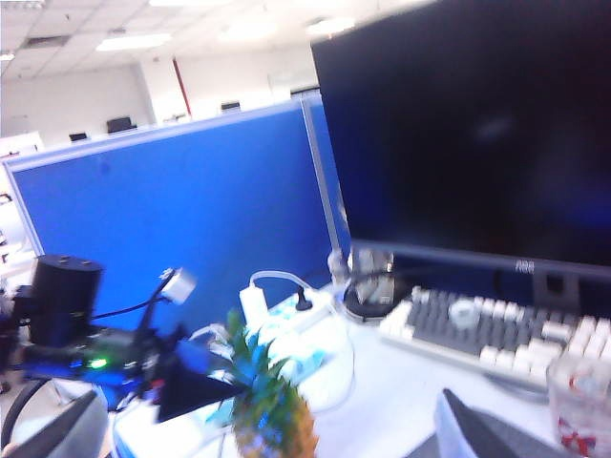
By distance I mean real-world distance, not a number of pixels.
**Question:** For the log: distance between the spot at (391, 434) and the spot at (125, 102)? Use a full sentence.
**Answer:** The direct distance between the spot at (391, 434) and the spot at (125, 102) works out to 581.9 centimetres.

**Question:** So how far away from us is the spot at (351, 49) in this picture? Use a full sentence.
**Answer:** The spot at (351, 49) lies at roughly 62.9 centimetres from the camera.

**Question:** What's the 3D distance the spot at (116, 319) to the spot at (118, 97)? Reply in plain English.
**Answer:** Straight-line distance, the spot at (116, 319) to the spot at (118, 97): 549.6 centimetres.

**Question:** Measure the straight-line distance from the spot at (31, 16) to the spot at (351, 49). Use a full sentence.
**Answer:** As the crow flies, the spot at (31, 16) to the spot at (351, 49) is 447.1 centimetres.

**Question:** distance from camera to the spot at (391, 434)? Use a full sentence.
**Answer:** Relative to the camera, the spot at (391, 434) sits at a depth of 58.1 centimetres.

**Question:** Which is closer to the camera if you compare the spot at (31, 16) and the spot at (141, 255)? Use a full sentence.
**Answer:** Comparing the spot at (31, 16) and the spot at (141, 255), the smaller distance from the camera belongs to the spot at (141, 255).

